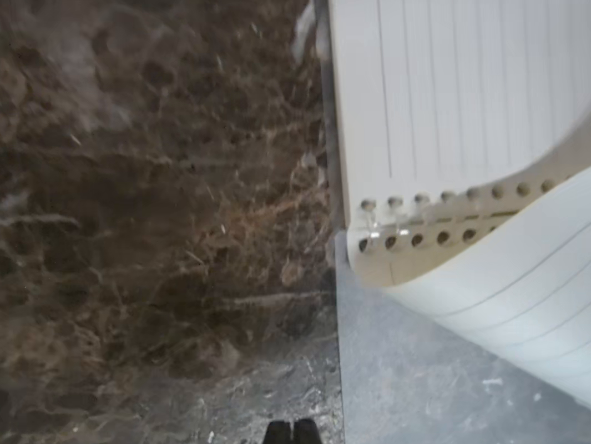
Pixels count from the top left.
Direction to move the gripper sideways, away from the small notebook located at 579,51: left.
The sideways direction that takes the gripper away from the lined top page located at 528,18 is left.
